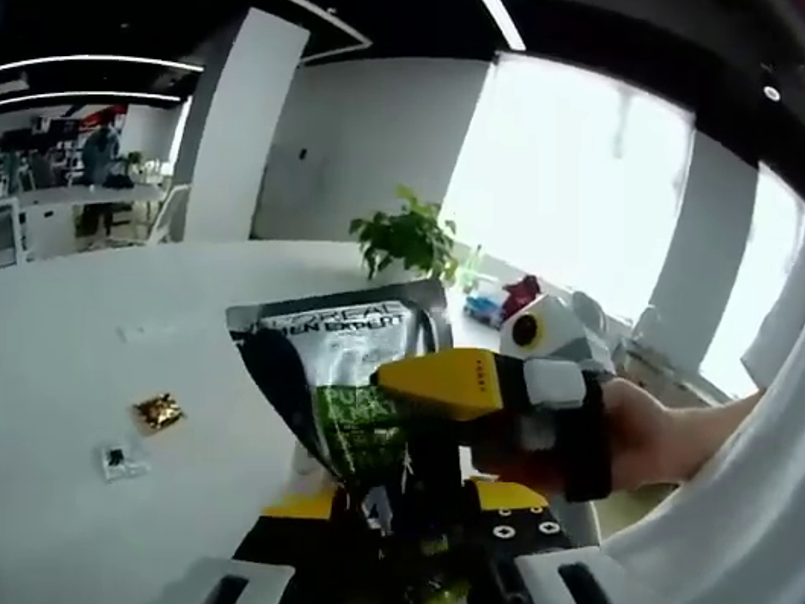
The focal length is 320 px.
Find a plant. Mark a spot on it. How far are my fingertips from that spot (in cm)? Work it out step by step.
Where the fingertips would meet: at (381, 461), depth ≈ 12.4 cm
Plant: at (404, 238), depth ≈ 103.0 cm
Forward = object depth - fingertip depth = 103.0 - 12.4 = 90.6 cm
Right of the fingertips ≈ 5.7 cm
Down from the fingertips ≈ -37.4 cm
Total distance = √(forward² + right² + down²) = √(90.6² + 5.7² + (-37.4)²) = 98.2 cm
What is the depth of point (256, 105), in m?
2.197
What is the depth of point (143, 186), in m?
2.124
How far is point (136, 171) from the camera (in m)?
3.299
